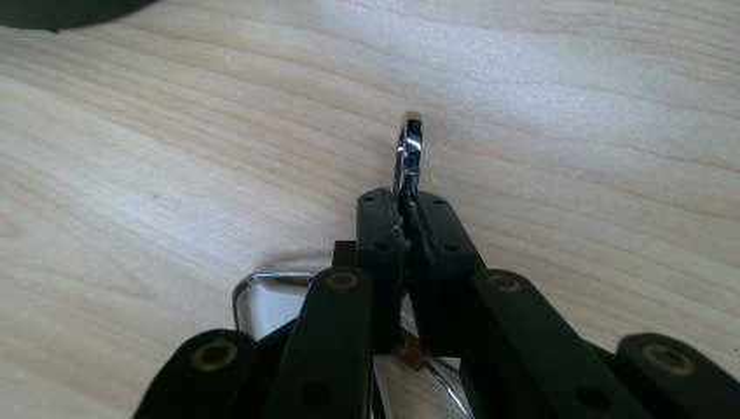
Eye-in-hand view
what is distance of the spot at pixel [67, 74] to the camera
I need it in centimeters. 12.3 cm
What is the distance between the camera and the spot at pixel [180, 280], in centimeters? 12.7 cm
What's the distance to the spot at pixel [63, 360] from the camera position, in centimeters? 13.0 cm
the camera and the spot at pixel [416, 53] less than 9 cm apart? no
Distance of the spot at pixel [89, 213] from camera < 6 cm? no
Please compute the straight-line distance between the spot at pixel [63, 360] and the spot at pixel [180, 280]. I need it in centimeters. 5.1 cm
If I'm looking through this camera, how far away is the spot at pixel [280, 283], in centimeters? 11.9 cm
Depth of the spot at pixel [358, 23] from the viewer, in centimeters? 11.9 cm
